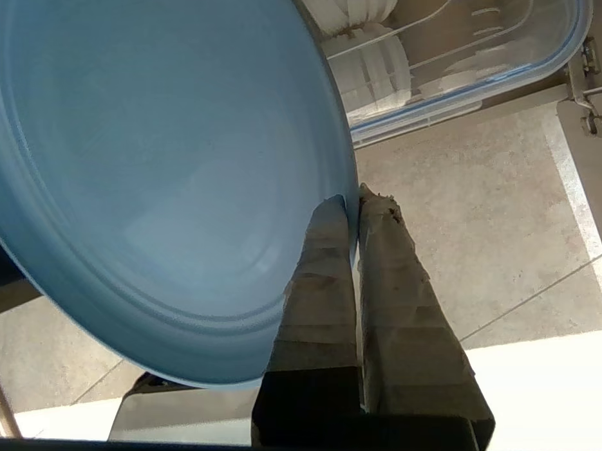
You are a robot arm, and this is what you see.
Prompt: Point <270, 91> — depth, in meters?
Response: 0.152 meters

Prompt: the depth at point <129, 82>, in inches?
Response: 7.0 inches

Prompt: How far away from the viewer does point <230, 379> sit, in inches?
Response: 7.4 inches

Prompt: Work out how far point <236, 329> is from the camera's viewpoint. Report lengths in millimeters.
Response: 197 millimeters

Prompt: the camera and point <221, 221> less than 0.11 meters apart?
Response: no

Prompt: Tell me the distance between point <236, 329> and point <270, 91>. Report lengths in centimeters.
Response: 11.0 centimeters

